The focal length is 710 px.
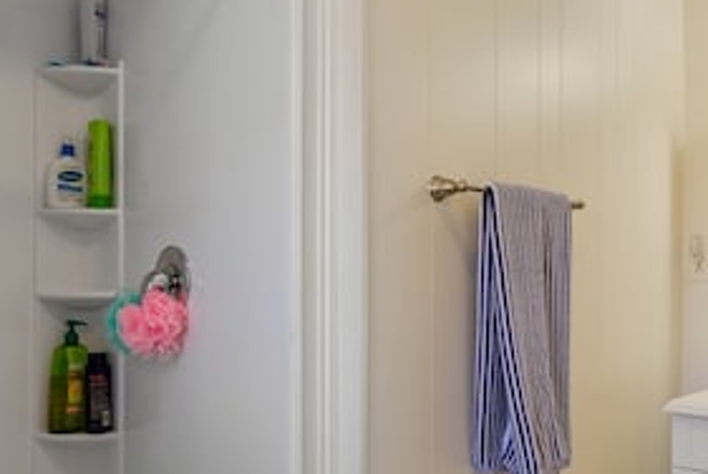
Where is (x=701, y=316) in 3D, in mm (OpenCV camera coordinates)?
(1144, 263, 2279)

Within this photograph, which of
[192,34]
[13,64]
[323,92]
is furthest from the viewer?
[13,64]

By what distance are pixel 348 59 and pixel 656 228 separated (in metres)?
1.35

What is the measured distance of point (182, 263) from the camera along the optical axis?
68.1 inches

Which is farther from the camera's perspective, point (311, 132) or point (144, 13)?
point (144, 13)

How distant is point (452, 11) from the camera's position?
156 centimetres

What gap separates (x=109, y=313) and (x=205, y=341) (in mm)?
399

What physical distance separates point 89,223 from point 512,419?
4.40ft

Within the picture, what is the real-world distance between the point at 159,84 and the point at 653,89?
4.86 feet

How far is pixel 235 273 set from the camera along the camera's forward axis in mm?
1544

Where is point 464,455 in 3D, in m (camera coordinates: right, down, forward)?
(0.25, 0.49, 1.56)

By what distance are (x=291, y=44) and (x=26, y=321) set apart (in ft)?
3.96

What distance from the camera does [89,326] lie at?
2.11 meters

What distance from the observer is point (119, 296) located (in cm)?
191

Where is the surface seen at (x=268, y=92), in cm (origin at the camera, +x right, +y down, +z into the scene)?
(-17, -29, 145)

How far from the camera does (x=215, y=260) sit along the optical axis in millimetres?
1608

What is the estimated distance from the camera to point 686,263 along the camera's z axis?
7.62 feet

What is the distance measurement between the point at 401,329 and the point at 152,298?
25.2 inches

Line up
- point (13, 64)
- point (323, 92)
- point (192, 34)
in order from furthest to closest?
1. point (13, 64)
2. point (192, 34)
3. point (323, 92)

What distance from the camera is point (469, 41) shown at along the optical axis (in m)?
1.60

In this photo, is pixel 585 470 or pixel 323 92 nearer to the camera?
pixel 323 92

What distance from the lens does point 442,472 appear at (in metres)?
1.50

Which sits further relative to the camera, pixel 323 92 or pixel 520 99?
pixel 520 99
